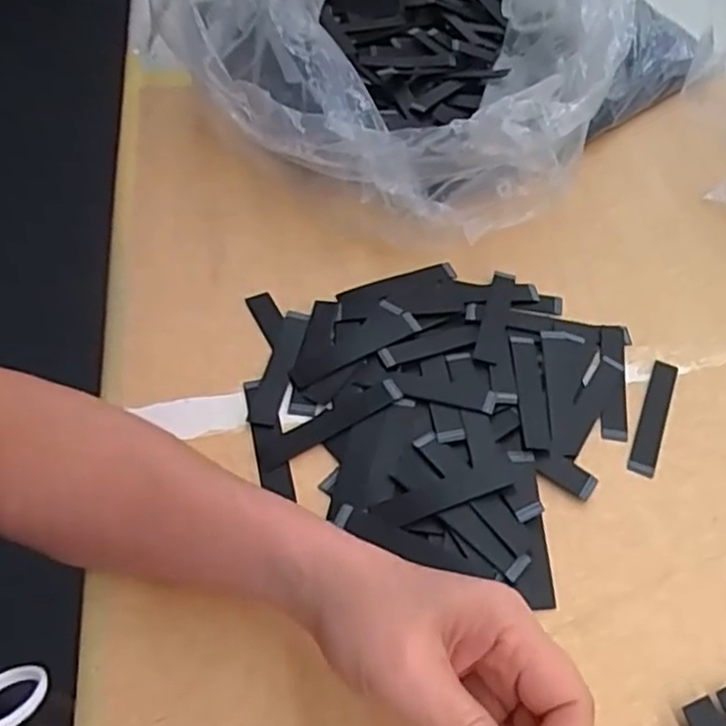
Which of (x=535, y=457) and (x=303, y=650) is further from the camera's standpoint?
(x=535, y=457)

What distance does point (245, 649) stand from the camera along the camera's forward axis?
345 millimetres

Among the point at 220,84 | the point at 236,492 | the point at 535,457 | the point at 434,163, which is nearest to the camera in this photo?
the point at 236,492

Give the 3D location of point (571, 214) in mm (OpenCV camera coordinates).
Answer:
(169, -120, 513)

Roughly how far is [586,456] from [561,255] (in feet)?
0.56

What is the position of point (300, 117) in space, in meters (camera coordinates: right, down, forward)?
(-0.042, -0.176, 0.482)

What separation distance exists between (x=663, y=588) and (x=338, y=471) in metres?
0.20

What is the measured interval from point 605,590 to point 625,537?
3.4 cm

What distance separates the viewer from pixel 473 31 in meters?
0.67

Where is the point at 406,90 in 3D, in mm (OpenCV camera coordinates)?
(42, -248, 595)

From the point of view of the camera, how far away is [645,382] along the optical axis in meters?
0.44

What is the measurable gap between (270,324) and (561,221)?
238mm

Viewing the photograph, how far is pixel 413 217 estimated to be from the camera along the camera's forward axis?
50.5 cm

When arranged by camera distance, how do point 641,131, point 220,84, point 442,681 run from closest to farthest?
point 442,681 < point 220,84 < point 641,131

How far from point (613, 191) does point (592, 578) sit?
1.054 feet

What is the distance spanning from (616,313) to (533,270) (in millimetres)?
71

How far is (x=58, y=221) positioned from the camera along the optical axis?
186.4 cm

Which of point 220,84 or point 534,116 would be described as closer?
point 534,116

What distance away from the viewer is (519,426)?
41.5cm

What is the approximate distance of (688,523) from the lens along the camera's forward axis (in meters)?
0.38

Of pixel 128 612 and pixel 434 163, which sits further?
pixel 434 163

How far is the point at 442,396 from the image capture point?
42.6 centimetres

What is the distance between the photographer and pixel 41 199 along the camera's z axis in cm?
182.1
